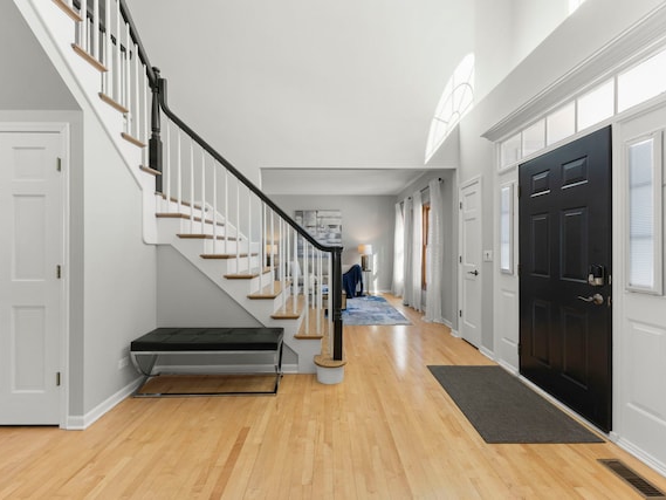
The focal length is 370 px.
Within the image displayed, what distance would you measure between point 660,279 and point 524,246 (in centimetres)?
136

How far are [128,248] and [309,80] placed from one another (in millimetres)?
3260

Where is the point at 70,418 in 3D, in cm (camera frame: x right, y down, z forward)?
(-172, 110, 239)

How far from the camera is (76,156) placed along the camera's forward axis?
236cm

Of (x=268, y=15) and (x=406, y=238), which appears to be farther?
(x=406, y=238)

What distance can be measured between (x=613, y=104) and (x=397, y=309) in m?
5.22

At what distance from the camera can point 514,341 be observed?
3.55m

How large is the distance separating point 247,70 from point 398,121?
2.11 m

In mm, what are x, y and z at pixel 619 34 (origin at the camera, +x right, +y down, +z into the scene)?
(1674, -1258, 2155)

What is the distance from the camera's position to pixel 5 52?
6.65 ft

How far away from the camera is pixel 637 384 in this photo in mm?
2124

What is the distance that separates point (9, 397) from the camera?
94.0 inches

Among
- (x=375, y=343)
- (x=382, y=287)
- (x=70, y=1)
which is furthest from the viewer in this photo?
(x=382, y=287)

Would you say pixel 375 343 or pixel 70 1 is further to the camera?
pixel 375 343

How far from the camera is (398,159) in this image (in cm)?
499

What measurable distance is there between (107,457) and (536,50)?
4.27m

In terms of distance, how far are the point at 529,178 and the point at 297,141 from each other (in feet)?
9.49

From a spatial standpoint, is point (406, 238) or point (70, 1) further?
point (406, 238)

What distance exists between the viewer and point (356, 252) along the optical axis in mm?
9732

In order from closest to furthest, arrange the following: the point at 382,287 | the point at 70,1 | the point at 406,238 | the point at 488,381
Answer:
the point at 70,1 < the point at 488,381 < the point at 406,238 < the point at 382,287

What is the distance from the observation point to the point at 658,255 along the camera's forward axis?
197cm

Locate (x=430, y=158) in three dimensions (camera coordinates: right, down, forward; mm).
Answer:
(1330, -1251, 5035)

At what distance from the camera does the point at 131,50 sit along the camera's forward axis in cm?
348
